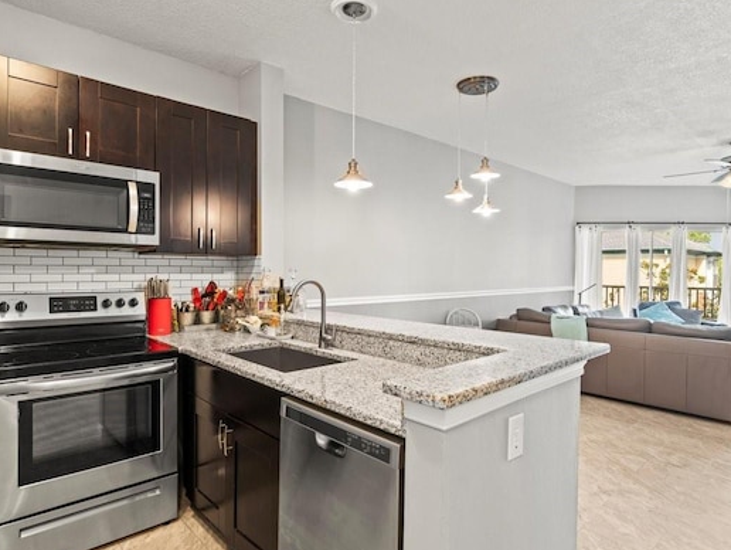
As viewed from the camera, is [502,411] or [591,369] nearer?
[502,411]

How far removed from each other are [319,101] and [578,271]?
5888mm

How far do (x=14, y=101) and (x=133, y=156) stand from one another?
1.91 ft

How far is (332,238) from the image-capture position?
423 cm

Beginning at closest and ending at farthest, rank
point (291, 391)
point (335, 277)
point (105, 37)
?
point (291, 391), point (105, 37), point (335, 277)

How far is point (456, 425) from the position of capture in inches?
48.1

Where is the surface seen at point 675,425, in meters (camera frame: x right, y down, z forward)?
(2.63, 1.28, 4.06)

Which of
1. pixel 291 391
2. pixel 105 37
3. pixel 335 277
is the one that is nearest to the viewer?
pixel 291 391

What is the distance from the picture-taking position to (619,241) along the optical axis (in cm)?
809

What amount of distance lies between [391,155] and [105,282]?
9.55ft

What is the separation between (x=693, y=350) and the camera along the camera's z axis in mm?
4193

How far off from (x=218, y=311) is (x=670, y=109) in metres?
4.09

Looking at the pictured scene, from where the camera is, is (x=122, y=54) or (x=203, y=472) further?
(x=122, y=54)

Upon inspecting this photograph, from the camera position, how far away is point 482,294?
6035 mm

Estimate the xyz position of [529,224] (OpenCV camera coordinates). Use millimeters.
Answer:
(2393, -738, 6938)

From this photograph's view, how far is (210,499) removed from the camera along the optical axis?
92.1 inches

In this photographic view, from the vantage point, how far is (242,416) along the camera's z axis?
203 cm

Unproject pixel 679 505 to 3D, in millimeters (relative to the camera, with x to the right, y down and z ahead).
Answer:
(1789, 1310, 2729)

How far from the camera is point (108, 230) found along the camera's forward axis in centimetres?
263

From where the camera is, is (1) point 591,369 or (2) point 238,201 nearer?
(2) point 238,201

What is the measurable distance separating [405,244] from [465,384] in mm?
3758

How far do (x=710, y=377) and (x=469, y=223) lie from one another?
2.85 meters

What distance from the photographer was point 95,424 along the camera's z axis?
2239 mm
